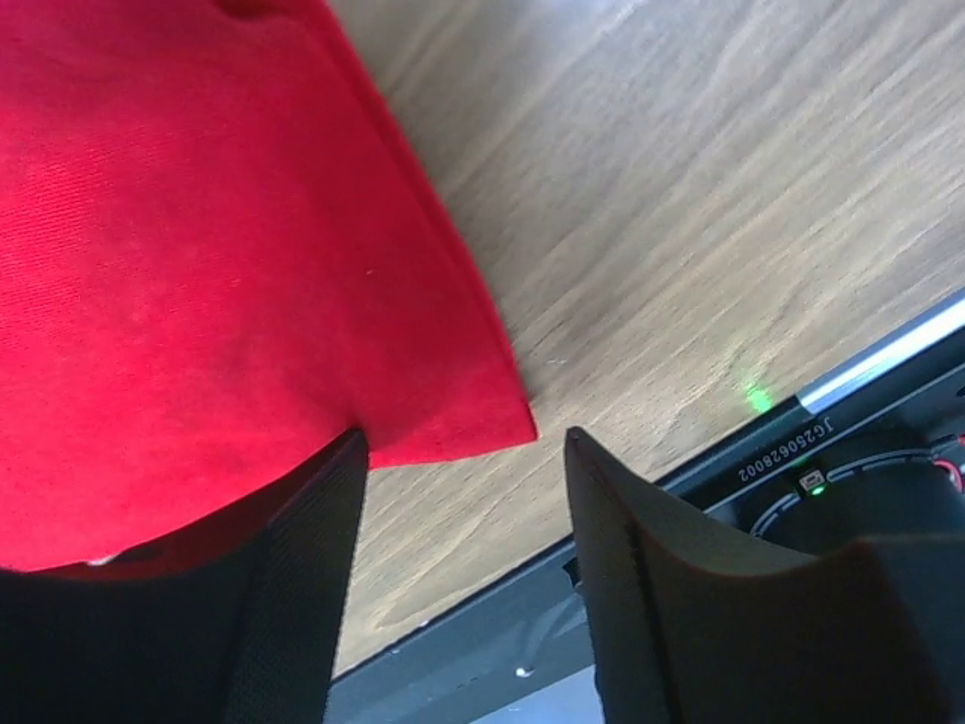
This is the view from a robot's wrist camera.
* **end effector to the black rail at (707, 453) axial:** 2.1 cm
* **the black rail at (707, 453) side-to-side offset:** 7.9 cm to the right
